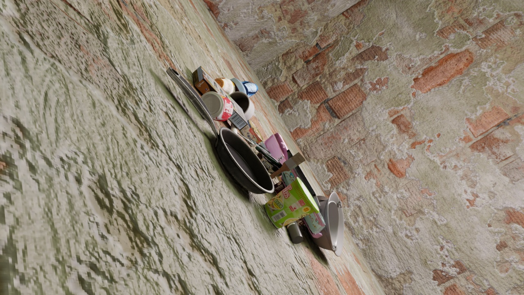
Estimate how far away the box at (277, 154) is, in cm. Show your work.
Endpoints: (264, 140), (280, 167)
Physical size ~ 11.1 cm
Size in the image = sqrt((280 - 264)**2 + (167 - 140)**2) = 31 px
Focal length ~ 380 px
Depth = focal length * physical size / size in the image = 380 * 11.1 / 31 = 136.1 cm
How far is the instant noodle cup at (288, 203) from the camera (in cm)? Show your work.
Endpoints: (270, 220), (310, 193)
Physical size ~ 11.8 cm
Size in the image = sqrt((310 - 270)**2 + (220 - 193)**2) = 48 px
Depth = focal length * physical size / size in the image = 380 * 11.8 / 48 = 93.4 cm
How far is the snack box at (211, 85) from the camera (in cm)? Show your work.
Endpoints: (193, 72), (246, 125)
Physical size ~ 21.3 cm
Size in the image = sqrt((246 - 193)**2 + (125 - 72)**2) = 75 px
Depth = focal length * physical size / size in the image = 380 * 21.3 / 75 = 107.9 cm
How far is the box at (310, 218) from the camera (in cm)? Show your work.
Endpoints: (291, 170), (320, 237)
Physical size ~ 21.6 cm
Size in the image = sqrt((320 - 291)**2 + (237 - 170)**2) = 73 px
Depth = focal length * physical size / size in the image = 380 * 21.6 / 73 = 112.4 cm
